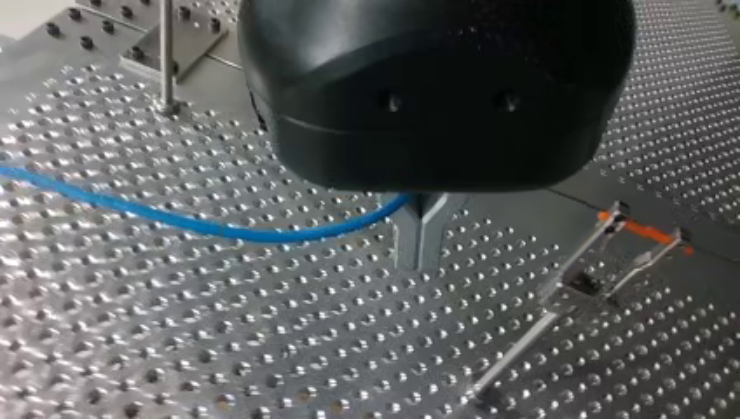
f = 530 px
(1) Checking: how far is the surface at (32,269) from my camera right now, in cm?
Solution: 30
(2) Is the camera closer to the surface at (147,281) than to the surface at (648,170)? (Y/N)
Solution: Y.
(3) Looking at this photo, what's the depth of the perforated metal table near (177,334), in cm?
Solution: 30
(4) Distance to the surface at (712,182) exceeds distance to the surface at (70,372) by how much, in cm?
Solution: 29
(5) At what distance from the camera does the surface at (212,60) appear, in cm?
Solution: 47
